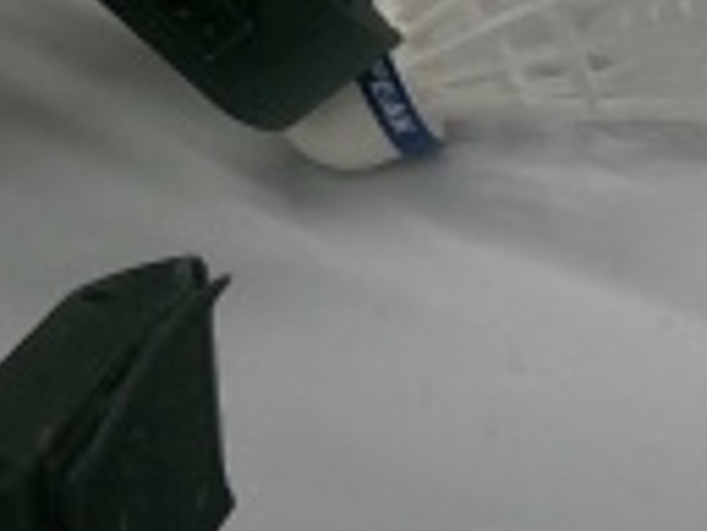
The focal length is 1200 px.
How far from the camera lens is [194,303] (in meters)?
0.097

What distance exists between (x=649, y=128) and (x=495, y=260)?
1.40 inches

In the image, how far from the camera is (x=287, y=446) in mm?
158

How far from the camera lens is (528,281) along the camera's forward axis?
0.168 m

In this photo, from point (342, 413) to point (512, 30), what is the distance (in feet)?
0.186

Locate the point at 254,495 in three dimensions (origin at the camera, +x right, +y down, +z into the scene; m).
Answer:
(-0.012, 0.029, 0.153)

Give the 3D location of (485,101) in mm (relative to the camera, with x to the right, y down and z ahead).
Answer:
(19, -23, 169)

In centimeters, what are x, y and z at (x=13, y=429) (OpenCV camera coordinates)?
(-2.1, 1.0, 7.8)

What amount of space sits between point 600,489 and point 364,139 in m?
0.065

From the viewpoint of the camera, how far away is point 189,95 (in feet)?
0.695

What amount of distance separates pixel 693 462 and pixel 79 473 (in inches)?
3.56

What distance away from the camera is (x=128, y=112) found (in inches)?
8.34

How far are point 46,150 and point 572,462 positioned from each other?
0.358 feet

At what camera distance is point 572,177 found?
7.11 inches

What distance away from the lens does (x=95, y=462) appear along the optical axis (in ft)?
0.254

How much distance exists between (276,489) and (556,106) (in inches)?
2.58

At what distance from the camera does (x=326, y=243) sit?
0.594 ft

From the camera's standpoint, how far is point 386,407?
0.158 metres
